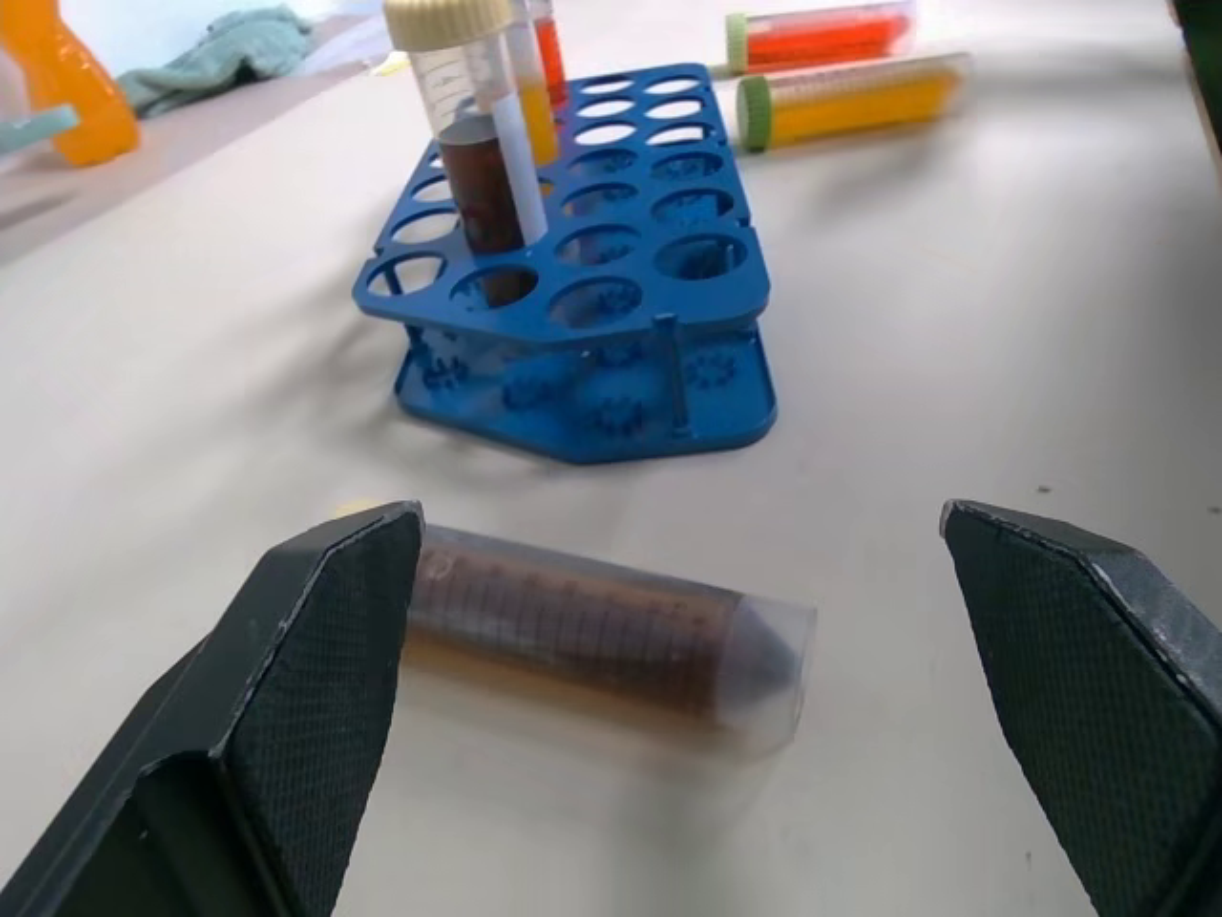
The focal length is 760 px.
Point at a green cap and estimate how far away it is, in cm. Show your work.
Location: (753, 86)
Endpoints: (754, 77), (754, 151)
Span in pixels = 151 - 77 = 74 px
Physical span ≈ 3.5 cm
Depth = focal length × physical span / span in pixels = 760 × 3.5 / 74 = 35.9 cm
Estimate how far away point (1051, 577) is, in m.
0.08
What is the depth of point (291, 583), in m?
0.07
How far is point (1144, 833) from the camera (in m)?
0.06
